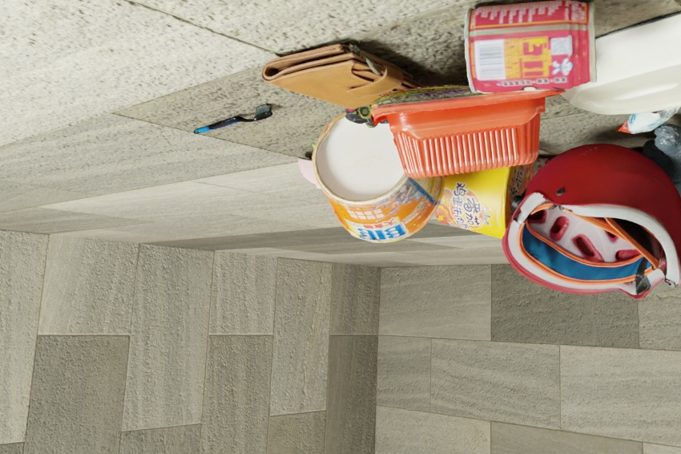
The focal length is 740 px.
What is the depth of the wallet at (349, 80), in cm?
70.3
